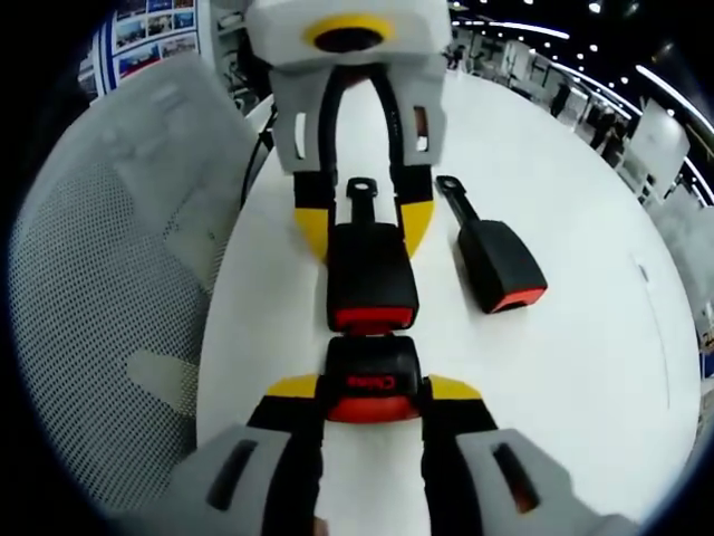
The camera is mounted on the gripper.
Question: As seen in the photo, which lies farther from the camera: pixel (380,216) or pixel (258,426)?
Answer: Pixel (380,216).

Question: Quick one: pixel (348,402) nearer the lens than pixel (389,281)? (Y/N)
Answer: Y.

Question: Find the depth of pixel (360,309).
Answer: About 12.0 cm.

